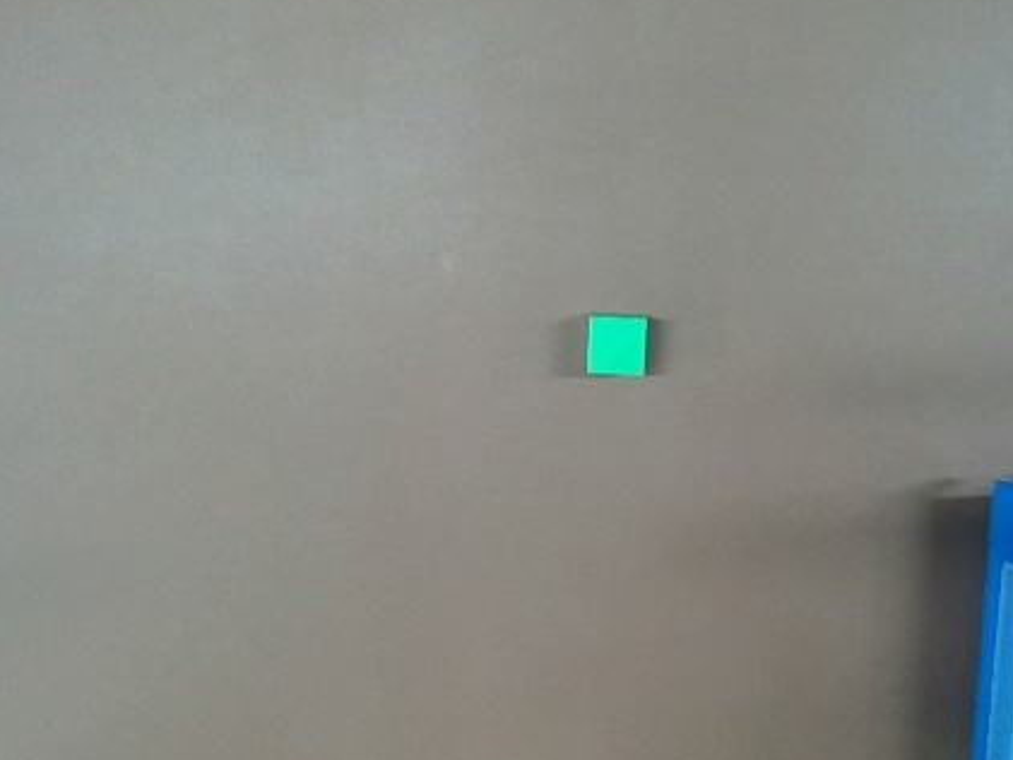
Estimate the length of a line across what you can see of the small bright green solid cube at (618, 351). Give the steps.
Physical size ≈ 3.6 cm
Edge pixels: (618, 316), (618, 376)
Size in pixels = 376 - 316 = 60 px
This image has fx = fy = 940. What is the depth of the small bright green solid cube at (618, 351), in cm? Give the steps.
Depth = focal length · physical size / size in pixels = 940 · 3.6 / 60 = 56.4 cm
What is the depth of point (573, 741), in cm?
67.8
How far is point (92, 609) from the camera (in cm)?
67.4
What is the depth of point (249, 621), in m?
0.669
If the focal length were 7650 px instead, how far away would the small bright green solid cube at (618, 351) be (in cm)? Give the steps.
Depth = focal length · physical size / size in pixels = 7650 · 3.6 / 60 = 459.0 cm
